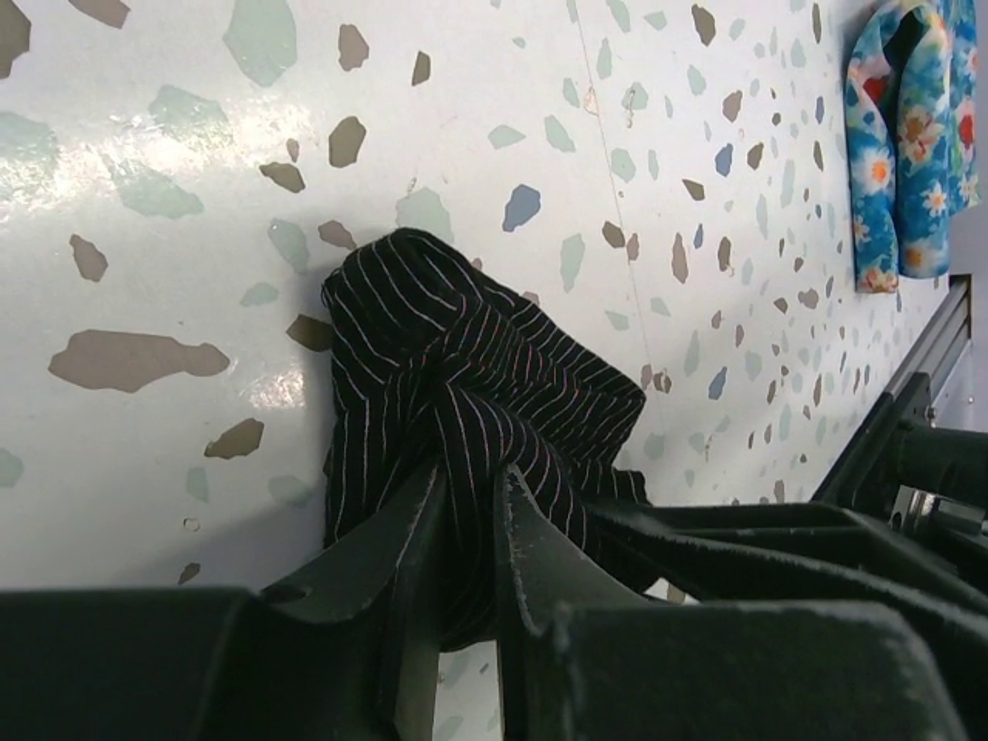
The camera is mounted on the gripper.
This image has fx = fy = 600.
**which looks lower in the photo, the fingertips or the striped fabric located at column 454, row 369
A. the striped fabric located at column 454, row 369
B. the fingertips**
B

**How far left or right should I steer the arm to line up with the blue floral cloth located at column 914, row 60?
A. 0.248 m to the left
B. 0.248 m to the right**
B

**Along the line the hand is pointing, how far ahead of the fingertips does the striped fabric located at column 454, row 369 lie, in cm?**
2.2 cm

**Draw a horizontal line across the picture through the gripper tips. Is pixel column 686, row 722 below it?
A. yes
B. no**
A

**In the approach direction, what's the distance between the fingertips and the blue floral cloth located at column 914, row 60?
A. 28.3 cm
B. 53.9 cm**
A

